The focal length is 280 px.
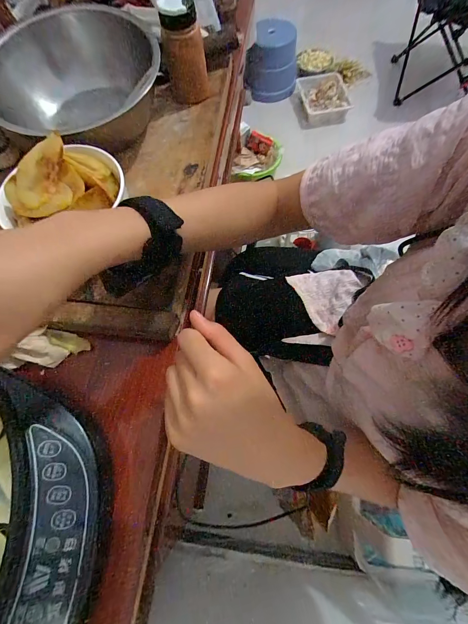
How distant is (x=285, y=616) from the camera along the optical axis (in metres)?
0.598

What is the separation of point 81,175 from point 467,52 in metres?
2.272

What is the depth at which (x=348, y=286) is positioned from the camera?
502 millimetres

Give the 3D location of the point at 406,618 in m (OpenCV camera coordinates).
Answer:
(0.359, 0.636, 0.588)

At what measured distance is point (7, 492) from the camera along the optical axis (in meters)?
0.237

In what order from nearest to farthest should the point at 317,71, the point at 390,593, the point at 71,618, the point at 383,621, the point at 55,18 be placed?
1. the point at 71,618
2. the point at 55,18
3. the point at 383,621
4. the point at 390,593
5. the point at 317,71

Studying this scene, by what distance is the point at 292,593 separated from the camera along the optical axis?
65.9cm

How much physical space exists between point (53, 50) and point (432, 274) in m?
0.529

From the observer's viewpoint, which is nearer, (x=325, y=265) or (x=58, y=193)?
(x=58, y=193)

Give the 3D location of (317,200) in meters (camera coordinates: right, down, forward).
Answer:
(0.081, -0.108, 0.275)

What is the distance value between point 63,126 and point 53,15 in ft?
0.396

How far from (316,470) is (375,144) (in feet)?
0.920

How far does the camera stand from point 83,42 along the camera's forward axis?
0.377 meters

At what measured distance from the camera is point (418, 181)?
22.2cm

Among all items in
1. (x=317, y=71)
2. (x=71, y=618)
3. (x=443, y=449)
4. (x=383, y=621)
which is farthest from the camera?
(x=317, y=71)

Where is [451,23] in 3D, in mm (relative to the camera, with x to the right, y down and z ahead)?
(1072, -1423, 1395)

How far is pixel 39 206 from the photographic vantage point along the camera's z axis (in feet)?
0.849

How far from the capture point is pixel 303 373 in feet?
1.541

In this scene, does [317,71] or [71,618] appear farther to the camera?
[317,71]

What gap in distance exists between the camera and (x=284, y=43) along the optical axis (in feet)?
4.704

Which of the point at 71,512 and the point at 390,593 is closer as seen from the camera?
the point at 71,512

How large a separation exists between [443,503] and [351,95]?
1.982 metres

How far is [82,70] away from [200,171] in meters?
0.232
